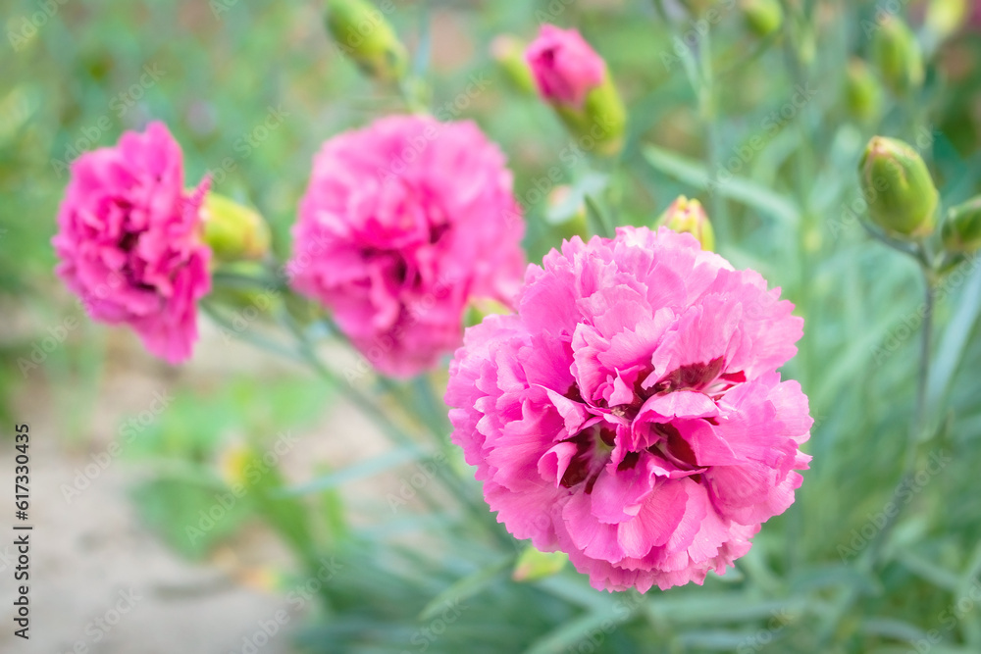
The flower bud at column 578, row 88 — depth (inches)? 8.2 in
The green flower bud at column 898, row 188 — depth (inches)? 7.2 in
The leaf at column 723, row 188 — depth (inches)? 9.5 in
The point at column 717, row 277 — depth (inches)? 6.1 in
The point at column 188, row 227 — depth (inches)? 8.0 in
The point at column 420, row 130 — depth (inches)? 8.6 in
